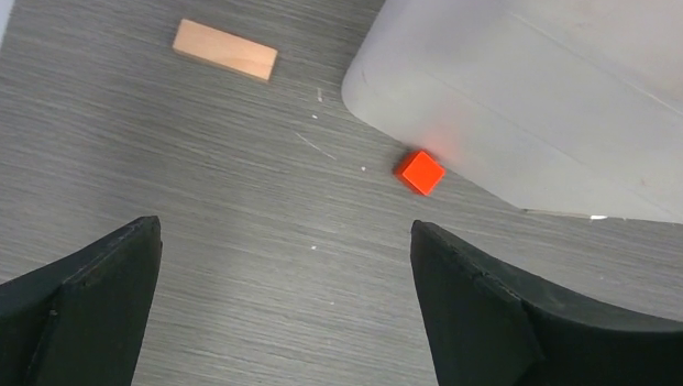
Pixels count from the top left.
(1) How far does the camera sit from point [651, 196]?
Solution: about 237 mm
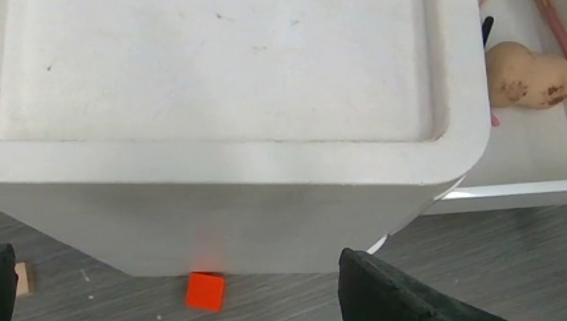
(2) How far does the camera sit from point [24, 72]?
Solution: about 218 mm
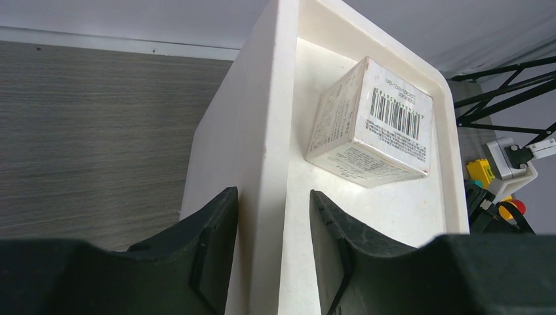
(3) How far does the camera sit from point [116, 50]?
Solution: about 377 mm
